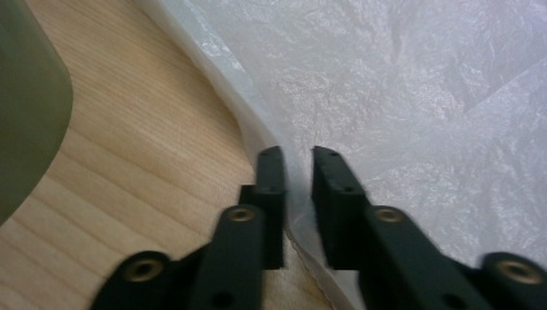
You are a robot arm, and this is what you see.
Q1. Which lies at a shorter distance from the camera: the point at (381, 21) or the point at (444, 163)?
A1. the point at (444, 163)

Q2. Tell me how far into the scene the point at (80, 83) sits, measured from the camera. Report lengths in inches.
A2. 5.5 inches

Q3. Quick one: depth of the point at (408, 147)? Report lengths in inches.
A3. 4.8 inches

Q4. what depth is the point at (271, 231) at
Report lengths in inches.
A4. 2.9 inches

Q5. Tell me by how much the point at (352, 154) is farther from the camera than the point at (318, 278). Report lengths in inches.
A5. 1.0 inches

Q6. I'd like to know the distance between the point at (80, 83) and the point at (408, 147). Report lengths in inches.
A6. 6.3 inches

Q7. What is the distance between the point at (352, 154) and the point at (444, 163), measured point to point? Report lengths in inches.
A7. 1.6 inches

